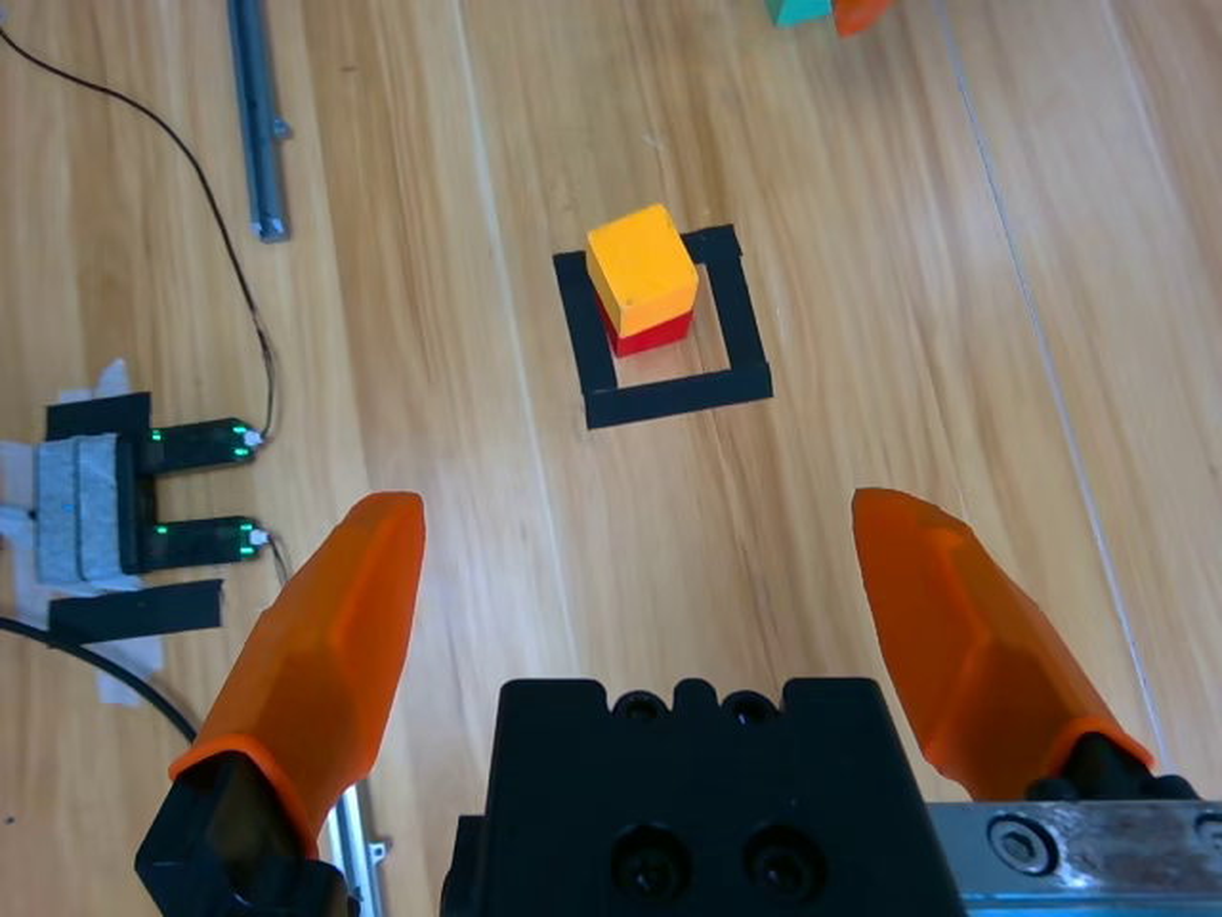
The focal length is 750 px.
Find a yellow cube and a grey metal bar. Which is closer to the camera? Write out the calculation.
Yellow cube: at (638, 262), depth ≈ 33.2 cm
Grey metal bar: at (264, 128), depth ≈ 41.1 cm
Comparison: 33.2 < 41.1
Answer: yellow cube
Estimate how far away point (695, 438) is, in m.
0.402
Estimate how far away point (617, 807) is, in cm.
6.9
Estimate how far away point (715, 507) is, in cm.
39.6
